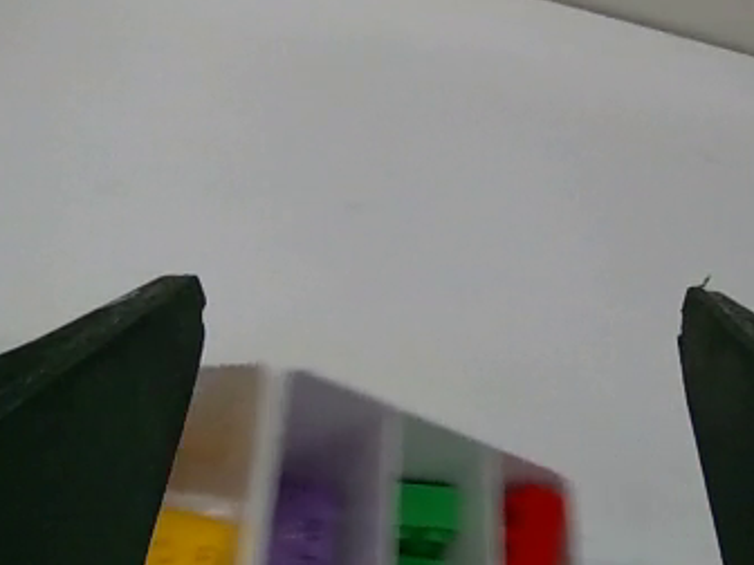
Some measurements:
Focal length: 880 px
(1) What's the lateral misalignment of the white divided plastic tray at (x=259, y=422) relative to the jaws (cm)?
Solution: left: 6.6 centimetres
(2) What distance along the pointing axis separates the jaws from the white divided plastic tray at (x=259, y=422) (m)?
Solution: around 0.050 metres
